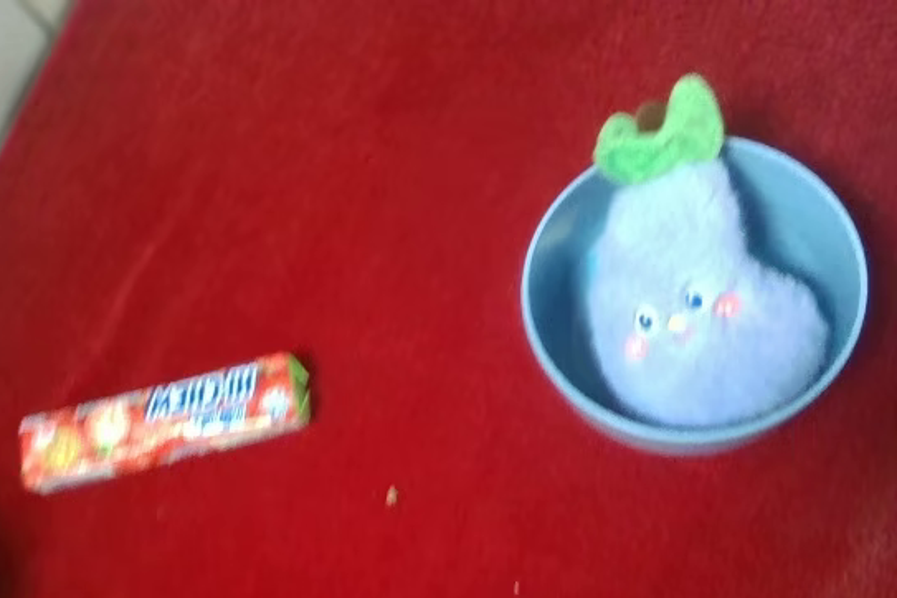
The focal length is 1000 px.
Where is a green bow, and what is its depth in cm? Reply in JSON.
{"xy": [630, 156], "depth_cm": 39.8}
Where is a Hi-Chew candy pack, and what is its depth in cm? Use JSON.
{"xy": [101, 438], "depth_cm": 45.5}
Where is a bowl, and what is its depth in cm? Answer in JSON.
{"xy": [800, 227], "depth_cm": 39.3}
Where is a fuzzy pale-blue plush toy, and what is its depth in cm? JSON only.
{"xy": [707, 337], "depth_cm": 38.9}
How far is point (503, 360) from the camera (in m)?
0.427
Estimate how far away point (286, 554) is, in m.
0.423
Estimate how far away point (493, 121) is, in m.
0.453
